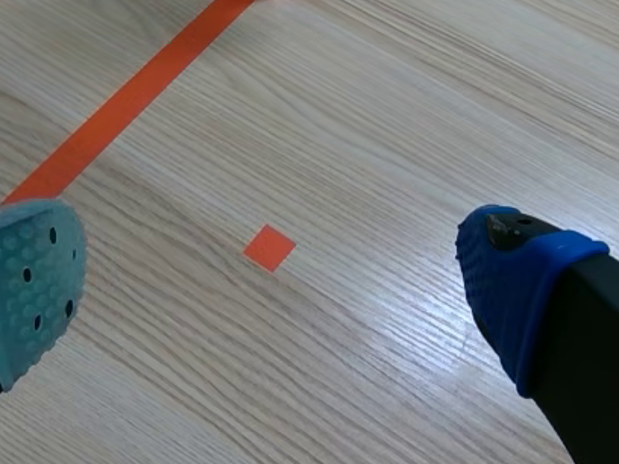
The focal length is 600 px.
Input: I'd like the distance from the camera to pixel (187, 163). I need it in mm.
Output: That's 327 millimetres.
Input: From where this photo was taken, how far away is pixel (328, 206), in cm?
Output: Pixel (328, 206) sits about 32.3 centimetres away.
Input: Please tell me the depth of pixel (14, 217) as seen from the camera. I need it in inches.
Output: Maybe 4.1 inches.
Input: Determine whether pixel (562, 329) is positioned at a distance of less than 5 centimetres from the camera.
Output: No.
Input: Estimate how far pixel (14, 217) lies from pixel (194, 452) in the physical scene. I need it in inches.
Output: Straight line: 7.6 inches.
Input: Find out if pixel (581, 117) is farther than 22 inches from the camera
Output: No.
